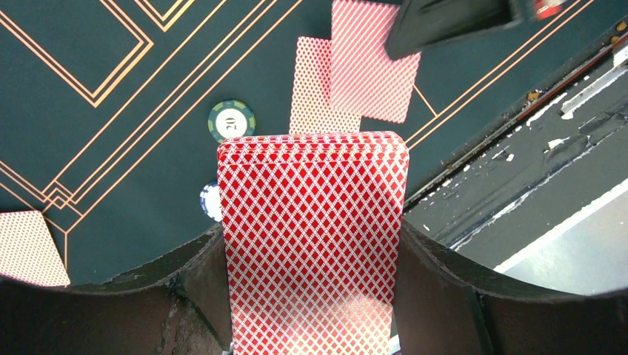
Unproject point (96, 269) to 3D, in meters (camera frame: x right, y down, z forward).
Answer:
(-0.231, 0.092, 0.327)

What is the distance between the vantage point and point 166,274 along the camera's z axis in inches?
2.97

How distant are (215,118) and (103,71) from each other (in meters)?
0.101

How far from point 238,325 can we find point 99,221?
267 millimetres

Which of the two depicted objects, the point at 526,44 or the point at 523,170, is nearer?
the point at 526,44

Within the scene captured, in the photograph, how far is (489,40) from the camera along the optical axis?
0.271 meters

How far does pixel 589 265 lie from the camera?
0.349 metres

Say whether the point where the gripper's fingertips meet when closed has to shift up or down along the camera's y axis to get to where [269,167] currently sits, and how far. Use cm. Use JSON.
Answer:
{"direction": "up", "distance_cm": 2.2}

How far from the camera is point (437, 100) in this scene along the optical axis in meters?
0.286

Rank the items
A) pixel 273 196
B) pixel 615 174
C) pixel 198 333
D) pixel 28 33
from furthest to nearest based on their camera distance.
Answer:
1. pixel 615 174
2. pixel 28 33
3. pixel 273 196
4. pixel 198 333

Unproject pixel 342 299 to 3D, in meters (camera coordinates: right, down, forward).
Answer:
(0.008, 0.045, 0.120)

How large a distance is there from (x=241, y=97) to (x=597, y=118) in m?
0.331

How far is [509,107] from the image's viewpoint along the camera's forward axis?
0.955 ft

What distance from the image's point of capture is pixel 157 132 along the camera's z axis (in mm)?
286

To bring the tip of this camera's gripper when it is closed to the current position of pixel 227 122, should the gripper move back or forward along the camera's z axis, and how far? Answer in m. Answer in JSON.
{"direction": "forward", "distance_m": 0.128}

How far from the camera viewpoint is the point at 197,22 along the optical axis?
10.18 inches

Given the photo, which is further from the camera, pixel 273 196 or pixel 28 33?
pixel 28 33

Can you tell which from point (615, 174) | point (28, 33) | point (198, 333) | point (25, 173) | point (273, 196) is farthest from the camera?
point (615, 174)

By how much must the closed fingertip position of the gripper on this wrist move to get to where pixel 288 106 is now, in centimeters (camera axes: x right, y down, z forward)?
(-2.6, -8.3, 13.3)

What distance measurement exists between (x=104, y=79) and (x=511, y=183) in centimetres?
38.7

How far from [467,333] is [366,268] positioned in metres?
0.050

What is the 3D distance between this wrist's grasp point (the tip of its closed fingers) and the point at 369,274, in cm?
4.1

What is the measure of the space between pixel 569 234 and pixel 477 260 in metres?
0.101

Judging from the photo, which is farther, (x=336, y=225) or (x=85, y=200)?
(x=85, y=200)

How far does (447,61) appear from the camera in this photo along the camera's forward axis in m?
0.275

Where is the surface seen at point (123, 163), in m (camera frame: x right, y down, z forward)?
(-0.182, -0.015, 0.293)

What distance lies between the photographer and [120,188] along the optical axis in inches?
11.84
